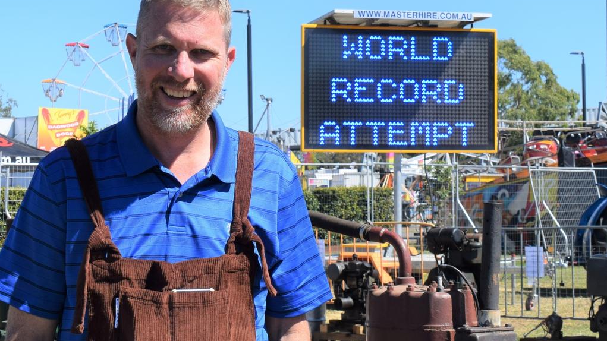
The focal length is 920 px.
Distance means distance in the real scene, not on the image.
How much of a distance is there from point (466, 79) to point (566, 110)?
36.3 m

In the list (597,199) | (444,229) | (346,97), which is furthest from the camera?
(597,199)

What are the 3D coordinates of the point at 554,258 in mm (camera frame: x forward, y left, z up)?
(11342, -3105, -1085)

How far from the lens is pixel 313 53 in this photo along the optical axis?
1075 centimetres

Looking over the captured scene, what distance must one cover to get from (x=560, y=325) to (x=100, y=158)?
22.0ft

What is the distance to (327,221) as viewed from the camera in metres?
5.30

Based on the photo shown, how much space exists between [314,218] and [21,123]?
53.4m

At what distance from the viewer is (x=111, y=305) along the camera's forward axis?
75.4 inches

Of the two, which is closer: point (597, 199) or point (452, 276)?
point (452, 276)

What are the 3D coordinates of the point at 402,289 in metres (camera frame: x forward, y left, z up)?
(5.20, -0.56, -0.67)

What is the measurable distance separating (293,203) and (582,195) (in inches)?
606

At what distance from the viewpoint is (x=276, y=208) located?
215 centimetres

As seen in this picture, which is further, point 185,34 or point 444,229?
point 444,229

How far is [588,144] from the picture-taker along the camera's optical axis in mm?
20516

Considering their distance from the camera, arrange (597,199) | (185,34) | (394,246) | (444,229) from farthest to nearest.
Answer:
1. (597,199)
2. (444,229)
3. (394,246)
4. (185,34)

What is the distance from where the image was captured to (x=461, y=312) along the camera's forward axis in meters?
4.98

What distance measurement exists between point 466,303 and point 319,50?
6188 millimetres

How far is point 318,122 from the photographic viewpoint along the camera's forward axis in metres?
10.7

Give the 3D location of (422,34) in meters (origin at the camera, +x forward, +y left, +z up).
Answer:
(11.02, -1.44, 1.64)

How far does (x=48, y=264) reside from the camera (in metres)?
1.99

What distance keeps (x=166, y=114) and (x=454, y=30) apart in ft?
30.8

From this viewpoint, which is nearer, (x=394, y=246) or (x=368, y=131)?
(x=394, y=246)

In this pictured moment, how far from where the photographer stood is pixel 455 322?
16.3ft
